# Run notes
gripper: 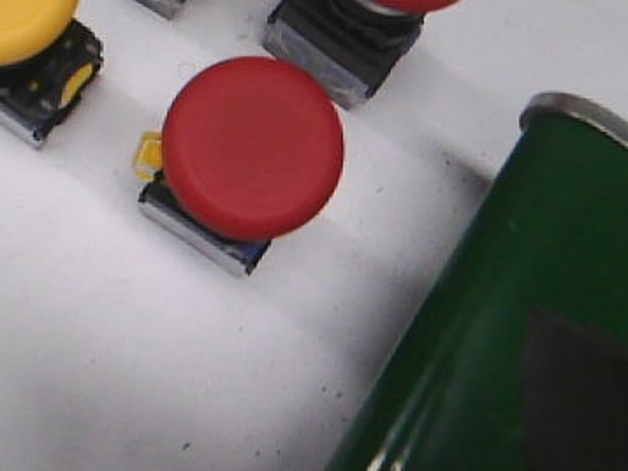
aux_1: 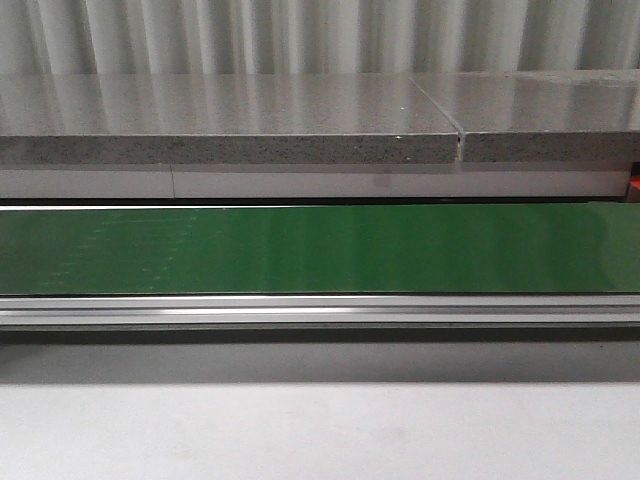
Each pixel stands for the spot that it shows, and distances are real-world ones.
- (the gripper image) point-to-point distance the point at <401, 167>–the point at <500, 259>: 76mm
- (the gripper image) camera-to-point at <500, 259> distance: 189mm
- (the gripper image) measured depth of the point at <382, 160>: 259mm
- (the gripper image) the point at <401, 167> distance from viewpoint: 260mm
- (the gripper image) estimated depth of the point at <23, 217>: 234mm
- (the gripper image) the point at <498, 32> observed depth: 273mm
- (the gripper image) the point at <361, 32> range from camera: 216mm
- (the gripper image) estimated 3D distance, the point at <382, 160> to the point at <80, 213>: 90mm
